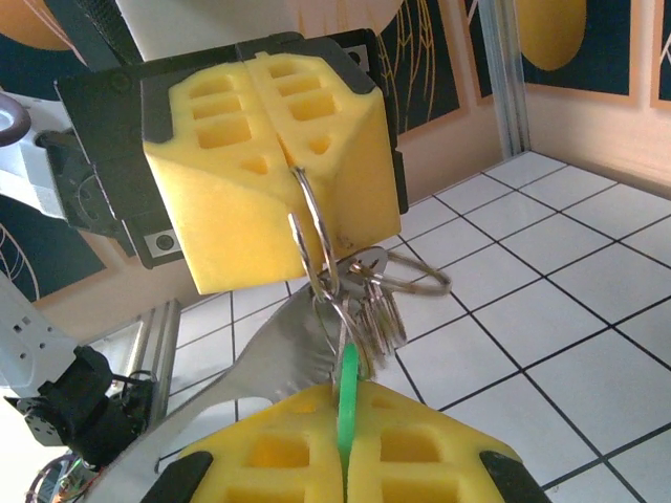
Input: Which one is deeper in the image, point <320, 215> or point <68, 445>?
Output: Point <68, 445>
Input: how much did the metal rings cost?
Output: Can't tell, nothing in the photo shows a price.
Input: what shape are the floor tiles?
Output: They look square, laid out in a grid.
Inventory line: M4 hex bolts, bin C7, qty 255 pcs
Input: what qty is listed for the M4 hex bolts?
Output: It lists 255 pcs.
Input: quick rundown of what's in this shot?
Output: Two yellow grippers, one above the other, with a bunch of linked metal rings and a green piece between them, over a white tiled surface with dark patterned panels behind.
